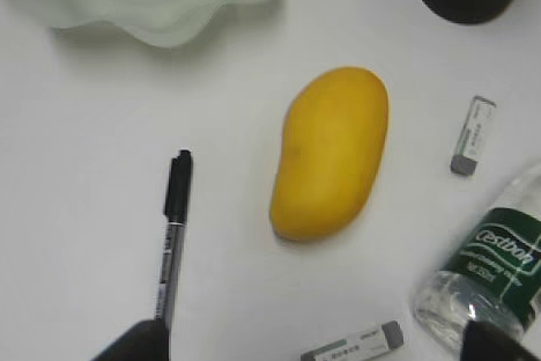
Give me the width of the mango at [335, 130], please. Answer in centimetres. 5.7 centimetres.
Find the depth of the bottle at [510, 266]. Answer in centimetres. 30.3 centimetres.
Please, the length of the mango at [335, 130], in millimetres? 104 millimetres.
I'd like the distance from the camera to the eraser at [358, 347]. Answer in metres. 0.341 metres.
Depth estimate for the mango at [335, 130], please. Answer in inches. 12.5 inches.
